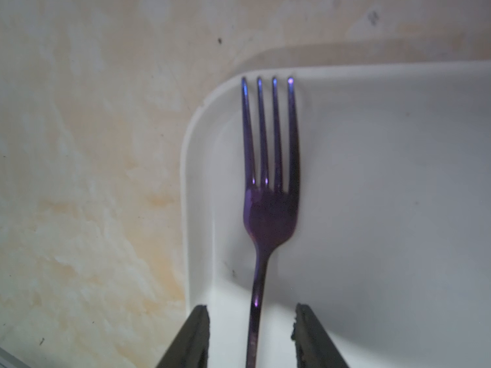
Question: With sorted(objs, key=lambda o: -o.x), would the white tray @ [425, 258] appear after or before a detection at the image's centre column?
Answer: Before.

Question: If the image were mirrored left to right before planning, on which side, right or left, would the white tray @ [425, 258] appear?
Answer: Left.

